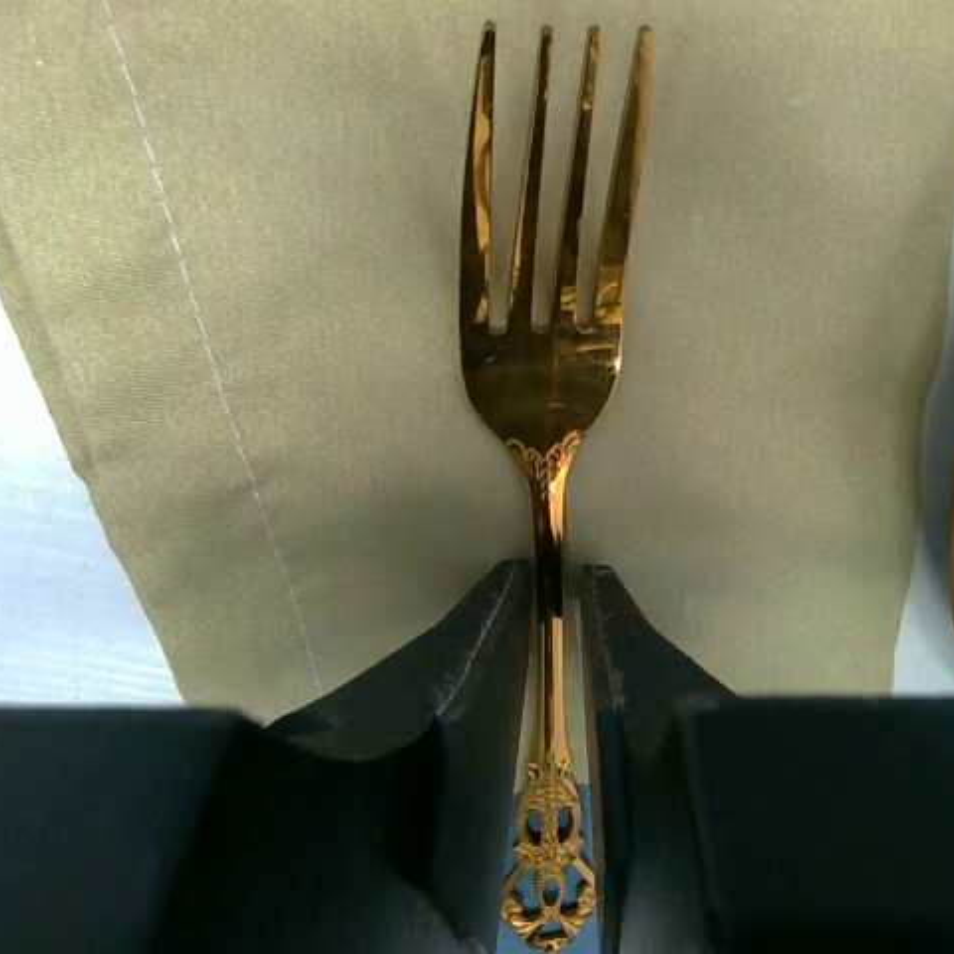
- Moving the gripper 1 inch ahead, are its fingertips left short of the gold fork seen at [547, 358]?
= No.
- Need to move the gripper toward the checked placemat seen at [257, 299] — which way sideways should it go?
= left
- Relative position in the image: is the gold fork seen at [547, 358] right or left of the checked placemat seen at [257, 299]?
= right
- Looking at this image, if the gripper moves 0.8 inches forward, will the fingertips travel beyond the checked placemat seen at [257, 299]?
= Yes.
